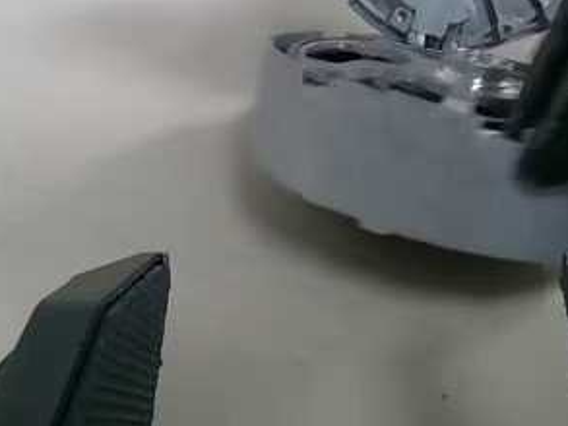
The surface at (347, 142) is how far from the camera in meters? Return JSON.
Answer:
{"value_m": 0.14}
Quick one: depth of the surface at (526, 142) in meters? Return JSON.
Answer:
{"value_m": 0.13}
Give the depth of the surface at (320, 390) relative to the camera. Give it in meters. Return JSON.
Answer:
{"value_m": 0.13}
